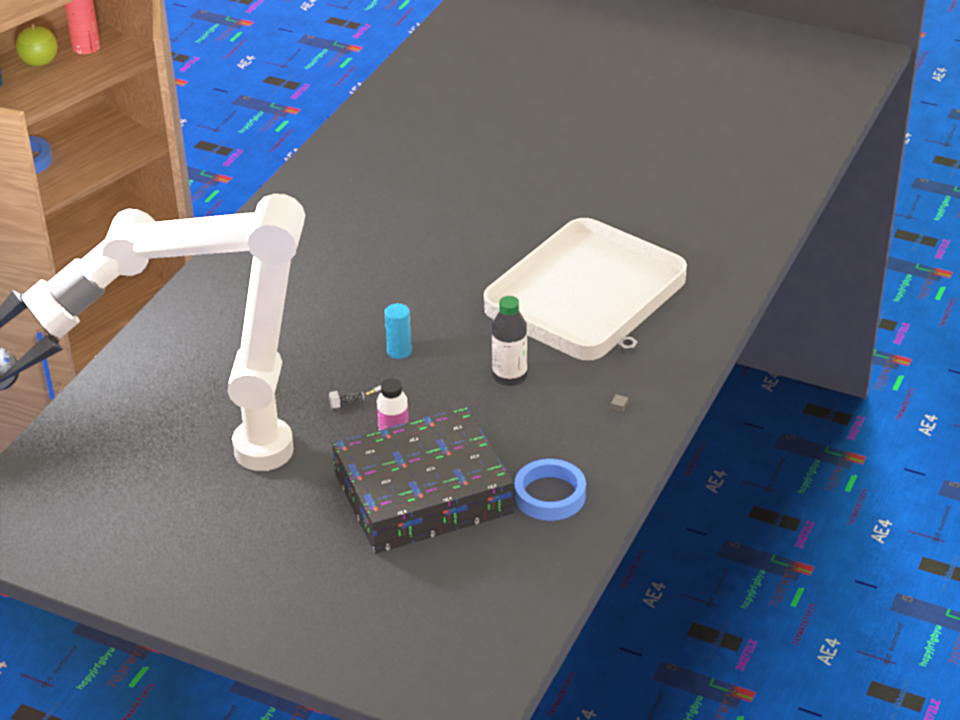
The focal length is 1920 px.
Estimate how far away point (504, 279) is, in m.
3.017
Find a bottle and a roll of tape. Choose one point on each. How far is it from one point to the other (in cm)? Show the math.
Bottle: at (391, 404), depth ~ 271.4 cm
Roll of tape: at (550, 507), depth ~ 261.6 cm
Difference across the image ~ 26.1 cm
Depth difference = 271.4 - 261.6 = 9.8 cm
Distance = sqrt(difference across the image**2 + depth difference**2) = sqrt(26.1**2 + 9.8**2) = 27.9 cm
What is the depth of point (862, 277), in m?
3.948
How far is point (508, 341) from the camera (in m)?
2.797
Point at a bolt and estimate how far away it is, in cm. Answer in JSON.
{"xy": [344, 399], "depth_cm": 280.8}
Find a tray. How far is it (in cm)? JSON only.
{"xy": [588, 287], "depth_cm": 302.8}
